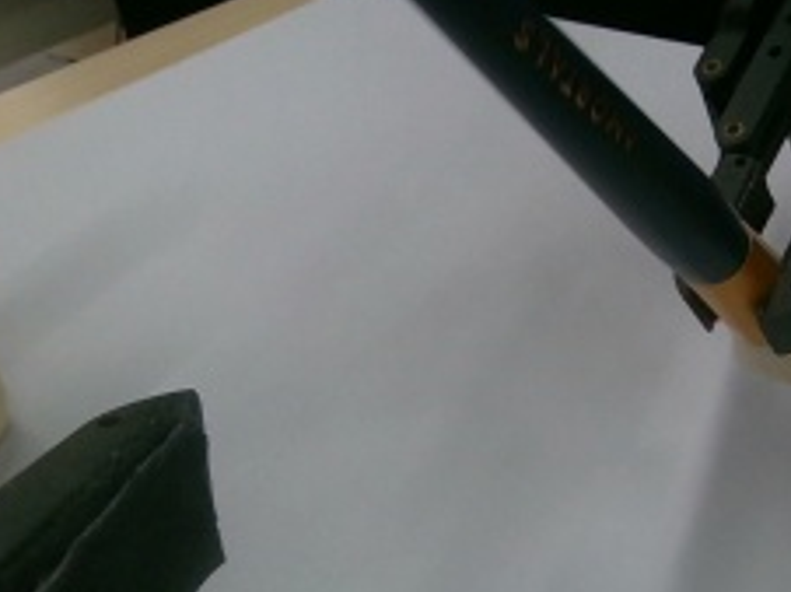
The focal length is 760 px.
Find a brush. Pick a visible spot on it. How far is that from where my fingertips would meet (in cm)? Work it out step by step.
Where the fingertips would meet: at (552, 418), depth ≈ 11.4 cm
Brush: at (642, 176), depth ≈ 12.0 cm
Ahead = object depth - fingertip depth = 12.0 - 11.4 = 0.6 cm
Right of the fingertips ≈ 1.5 cm
Down from the fingertips ≈ -3.8 cm
Straight-line distance = sqrt(ahead^2 + right^2 + down^2) = sqrt(0.6^2 + 1.5^2 + (-3.8)^2) = 4.1 cm
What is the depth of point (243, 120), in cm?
42.0
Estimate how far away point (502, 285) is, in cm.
31.8
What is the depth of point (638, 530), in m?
0.231
